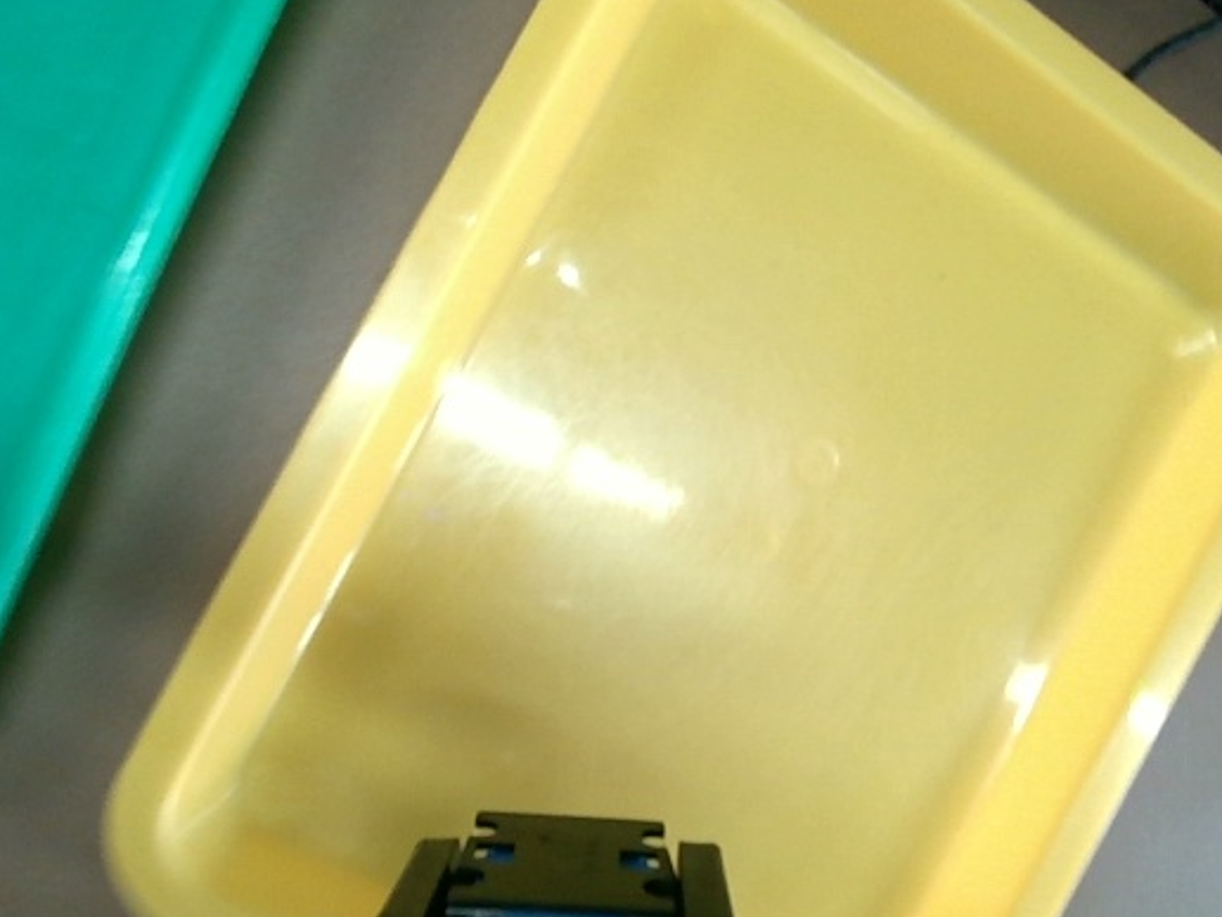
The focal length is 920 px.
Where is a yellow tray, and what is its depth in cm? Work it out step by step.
Location: (825, 406)
Edge pixels: (357, 342), (1138, 760)
Size in pixels = √((1138 - 357)² + (760 - 342)²) = 886 px
True size ≈ 26.3 cm
Depth = focal length · true size / size in pixels = 920 · 26.3 / 886 = 27.3 cm
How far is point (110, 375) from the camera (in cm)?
22.4
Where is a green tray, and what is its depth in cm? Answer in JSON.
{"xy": [46, 124], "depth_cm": 23.4}
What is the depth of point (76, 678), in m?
0.248
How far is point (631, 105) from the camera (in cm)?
26.3
